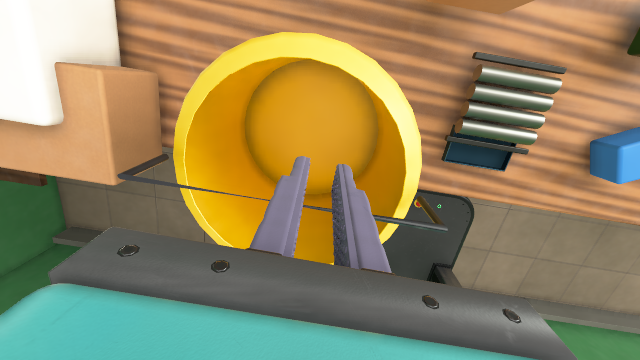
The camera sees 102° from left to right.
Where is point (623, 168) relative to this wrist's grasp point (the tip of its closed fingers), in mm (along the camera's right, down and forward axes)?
(717, -23, 405)

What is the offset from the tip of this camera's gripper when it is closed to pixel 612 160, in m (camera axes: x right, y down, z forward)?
(0.703, -0.042, 0.415)

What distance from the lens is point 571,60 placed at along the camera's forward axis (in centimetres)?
60.8

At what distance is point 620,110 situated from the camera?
25.31 inches

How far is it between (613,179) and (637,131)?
5.09 inches

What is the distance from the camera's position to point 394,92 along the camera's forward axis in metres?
0.326

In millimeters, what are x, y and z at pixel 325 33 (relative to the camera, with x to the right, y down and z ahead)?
(13, -343, 607)

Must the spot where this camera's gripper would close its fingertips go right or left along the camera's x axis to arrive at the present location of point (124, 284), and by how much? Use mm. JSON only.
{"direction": "left", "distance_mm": 45}

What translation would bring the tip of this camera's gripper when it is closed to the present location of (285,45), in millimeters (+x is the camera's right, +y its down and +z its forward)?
(-42, -156, 101)

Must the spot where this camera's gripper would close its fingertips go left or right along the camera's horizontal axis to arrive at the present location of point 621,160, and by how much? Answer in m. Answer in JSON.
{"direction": "right", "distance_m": 0.705}

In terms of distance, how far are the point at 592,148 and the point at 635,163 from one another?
0.269 feet

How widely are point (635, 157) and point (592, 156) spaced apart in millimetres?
75

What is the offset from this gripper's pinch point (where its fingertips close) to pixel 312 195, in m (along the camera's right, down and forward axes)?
(-0.022, 0.049, 0.531)

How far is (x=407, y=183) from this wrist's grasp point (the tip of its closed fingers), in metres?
0.195

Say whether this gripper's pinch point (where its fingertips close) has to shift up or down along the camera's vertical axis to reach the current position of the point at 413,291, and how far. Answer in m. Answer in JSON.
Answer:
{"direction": "down", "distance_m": 0.037}

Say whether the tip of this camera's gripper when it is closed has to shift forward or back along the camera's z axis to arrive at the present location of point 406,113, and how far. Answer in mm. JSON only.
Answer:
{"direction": "forward", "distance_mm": 126}

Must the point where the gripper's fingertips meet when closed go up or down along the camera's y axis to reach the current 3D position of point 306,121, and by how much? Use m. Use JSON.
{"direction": "up", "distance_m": 0.148}

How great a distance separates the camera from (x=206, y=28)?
61.2 centimetres

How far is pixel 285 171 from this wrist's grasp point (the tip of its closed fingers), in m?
0.527

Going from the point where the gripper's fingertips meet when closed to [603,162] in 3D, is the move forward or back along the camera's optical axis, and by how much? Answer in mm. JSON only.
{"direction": "forward", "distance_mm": 440}
